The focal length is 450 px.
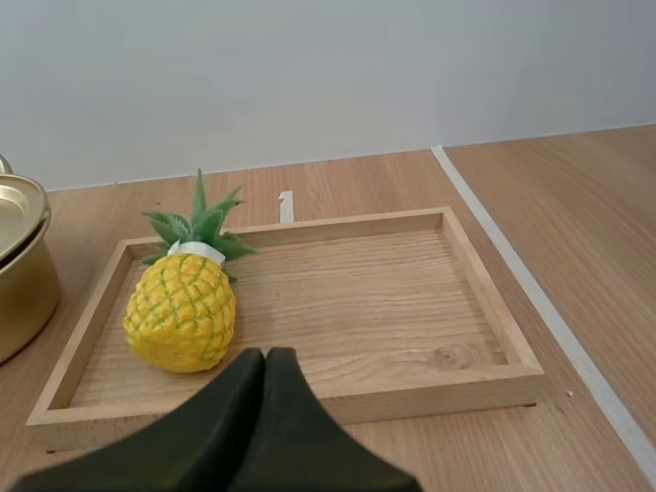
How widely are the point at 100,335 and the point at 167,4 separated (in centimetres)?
28.6

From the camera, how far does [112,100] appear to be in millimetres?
428

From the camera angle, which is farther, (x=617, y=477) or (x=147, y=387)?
(x=147, y=387)

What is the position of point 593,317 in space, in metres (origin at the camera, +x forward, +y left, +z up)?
(0.280, -0.166, -0.045)

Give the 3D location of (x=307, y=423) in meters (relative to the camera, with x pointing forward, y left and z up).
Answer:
(0.075, 0.004, -0.030)

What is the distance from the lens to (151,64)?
41.1cm

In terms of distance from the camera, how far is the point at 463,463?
0.698ft

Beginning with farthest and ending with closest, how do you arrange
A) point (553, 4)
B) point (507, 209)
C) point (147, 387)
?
point (553, 4), point (507, 209), point (147, 387)

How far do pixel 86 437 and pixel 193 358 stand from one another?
0.224 feet

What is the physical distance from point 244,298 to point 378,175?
21.0 cm

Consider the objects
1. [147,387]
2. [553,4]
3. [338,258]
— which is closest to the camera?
[147,387]

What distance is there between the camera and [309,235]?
34.7 cm

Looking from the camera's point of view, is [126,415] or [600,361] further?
[600,361]

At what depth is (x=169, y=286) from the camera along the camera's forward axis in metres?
0.23

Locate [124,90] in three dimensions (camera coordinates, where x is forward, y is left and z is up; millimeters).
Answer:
(423, 197, 151)

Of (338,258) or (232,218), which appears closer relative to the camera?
(338,258)

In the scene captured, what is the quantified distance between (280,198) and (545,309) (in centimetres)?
24.8

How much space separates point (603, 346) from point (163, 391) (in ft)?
0.84

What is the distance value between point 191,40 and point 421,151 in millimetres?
256

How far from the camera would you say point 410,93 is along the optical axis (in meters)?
0.45

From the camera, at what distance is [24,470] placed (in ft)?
0.74

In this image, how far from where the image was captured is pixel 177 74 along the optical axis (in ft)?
1.37

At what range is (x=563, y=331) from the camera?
0.27 m
